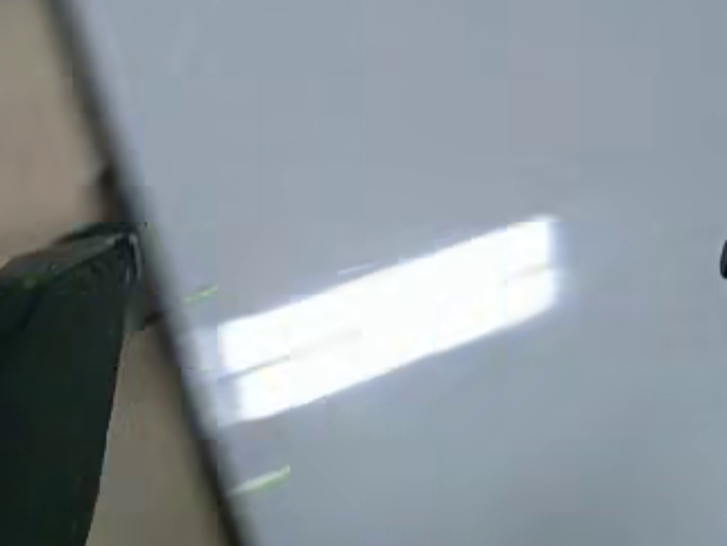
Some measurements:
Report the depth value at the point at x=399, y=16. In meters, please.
0.243
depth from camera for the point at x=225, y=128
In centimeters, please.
21.5
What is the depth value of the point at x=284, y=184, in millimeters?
216
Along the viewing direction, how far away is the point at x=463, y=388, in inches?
8.5
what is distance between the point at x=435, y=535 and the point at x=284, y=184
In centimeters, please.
8.8
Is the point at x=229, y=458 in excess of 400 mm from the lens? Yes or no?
no
